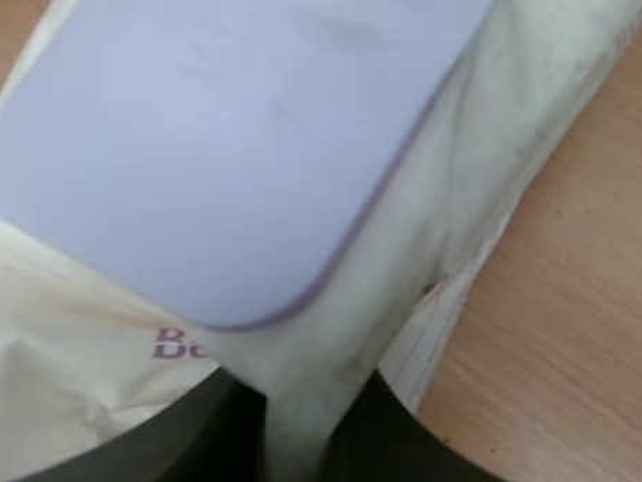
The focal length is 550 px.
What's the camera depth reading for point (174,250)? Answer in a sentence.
From the lens, point (174,250) is about 9.2 cm away.
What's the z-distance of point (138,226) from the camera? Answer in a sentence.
Point (138,226) has a depth from the camera of 9.3 cm.
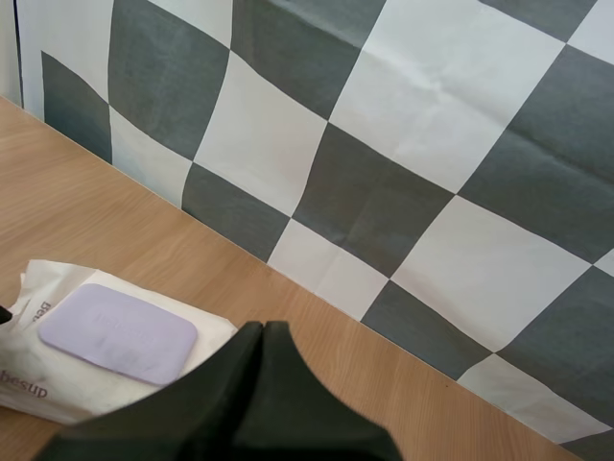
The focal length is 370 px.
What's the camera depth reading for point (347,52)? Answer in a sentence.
From the lens, point (347,52) is about 36.5 cm away.
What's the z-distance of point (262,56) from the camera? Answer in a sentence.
Point (262,56) has a depth from the camera of 41.0 cm.
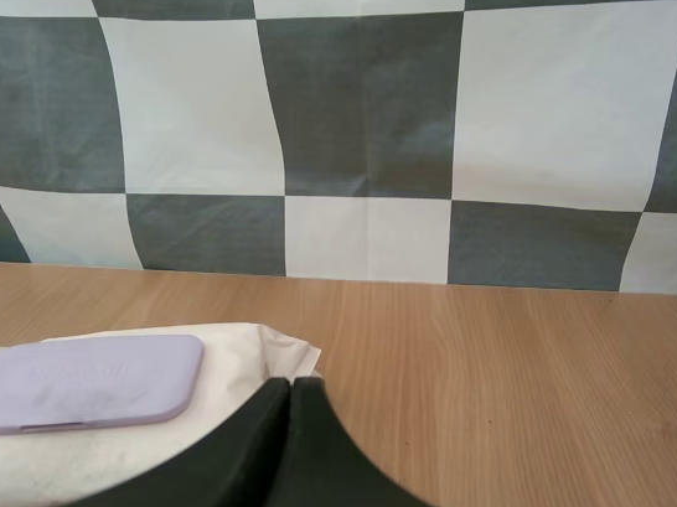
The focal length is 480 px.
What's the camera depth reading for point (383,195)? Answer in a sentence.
From the lens, point (383,195) is about 44.3 cm away.
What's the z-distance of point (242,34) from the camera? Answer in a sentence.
Point (242,34) has a depth from the camera of 38.5 cm.
